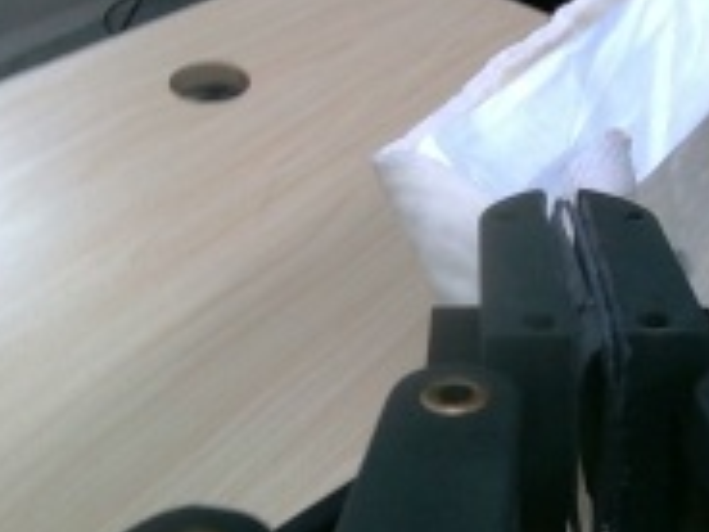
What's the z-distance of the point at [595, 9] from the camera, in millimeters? 168
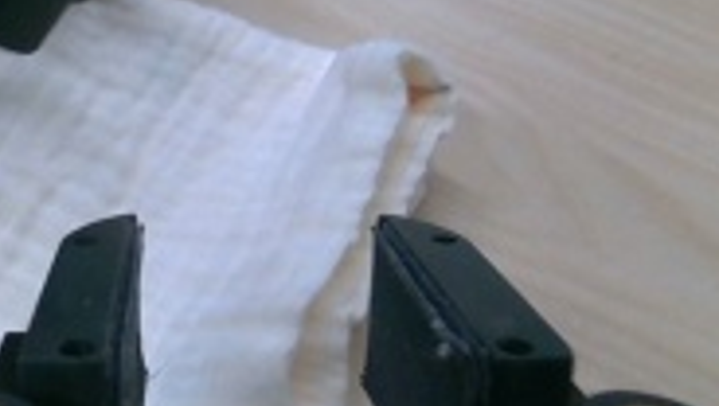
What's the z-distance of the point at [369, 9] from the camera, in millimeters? 244
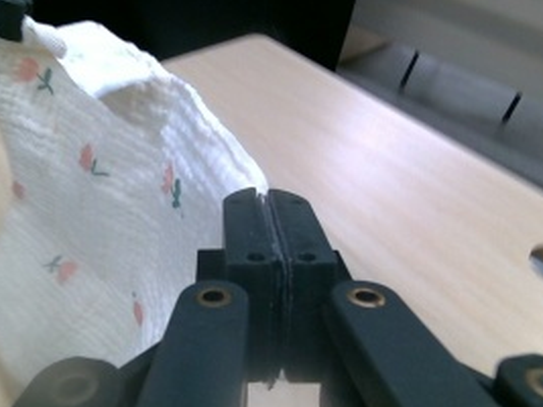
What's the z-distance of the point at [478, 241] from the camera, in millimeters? 441
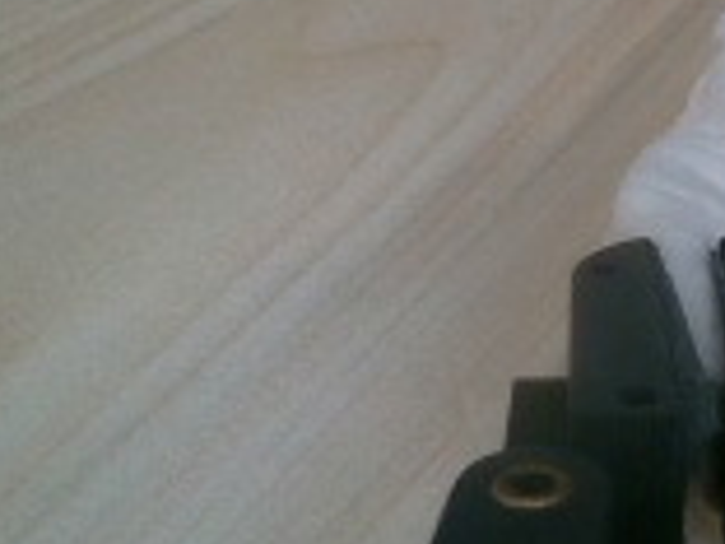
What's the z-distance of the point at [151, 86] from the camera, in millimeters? 164
